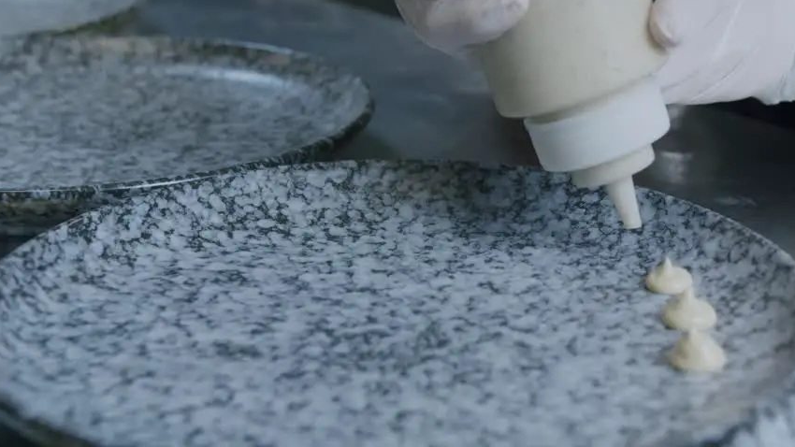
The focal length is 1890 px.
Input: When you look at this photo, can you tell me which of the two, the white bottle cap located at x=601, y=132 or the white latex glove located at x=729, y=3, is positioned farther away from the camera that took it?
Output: white latex glove
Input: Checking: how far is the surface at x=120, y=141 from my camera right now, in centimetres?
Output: 81.4
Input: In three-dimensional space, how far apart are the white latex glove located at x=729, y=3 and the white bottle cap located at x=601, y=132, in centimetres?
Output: 13.6
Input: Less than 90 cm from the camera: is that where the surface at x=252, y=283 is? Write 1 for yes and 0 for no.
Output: 1
